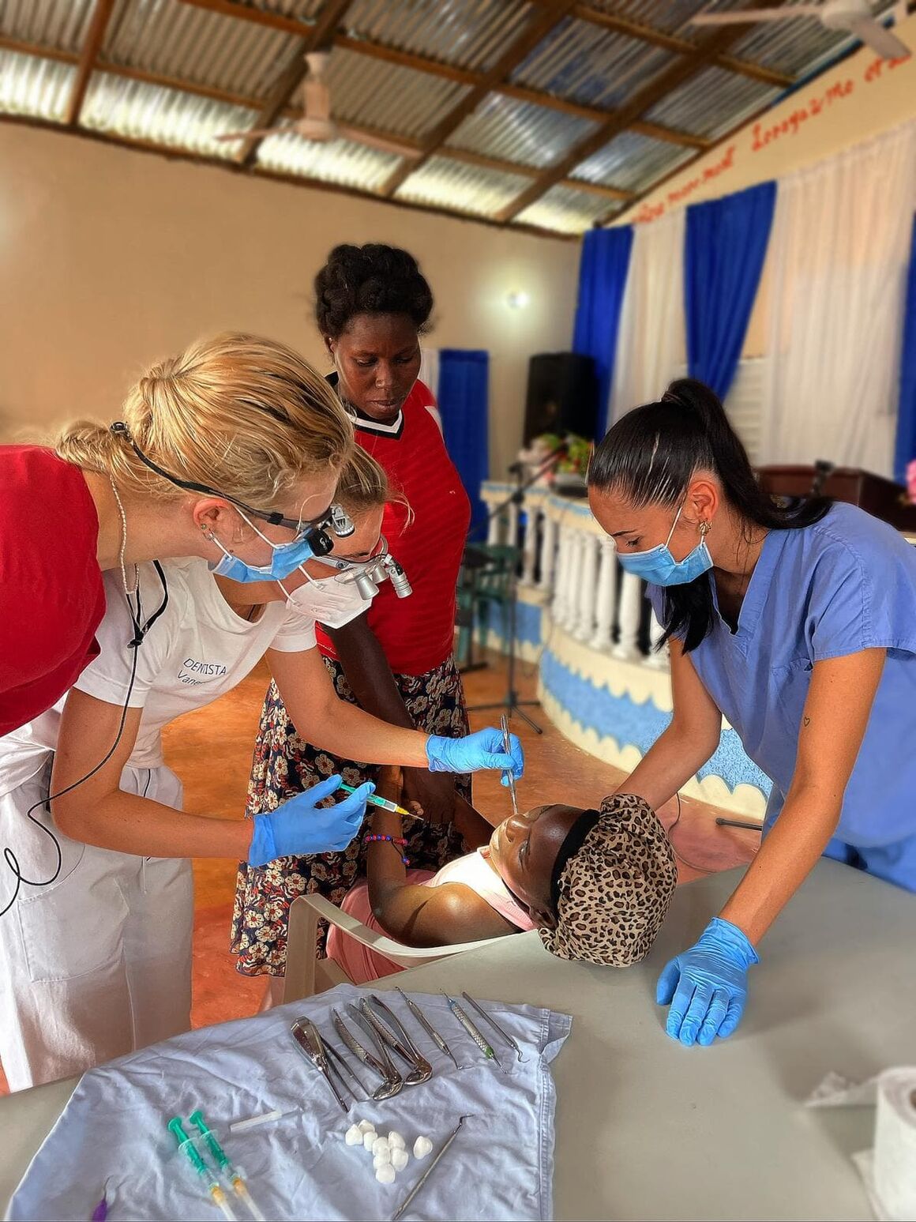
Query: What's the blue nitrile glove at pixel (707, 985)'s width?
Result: Approximately 0.09 metres.
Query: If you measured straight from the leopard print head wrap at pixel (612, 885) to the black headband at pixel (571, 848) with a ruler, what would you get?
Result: Approximately 0.13 metres.
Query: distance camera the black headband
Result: Approximately 1.78 metres.
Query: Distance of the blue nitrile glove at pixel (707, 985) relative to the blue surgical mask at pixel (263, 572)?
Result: Approximately 0.74 metres.
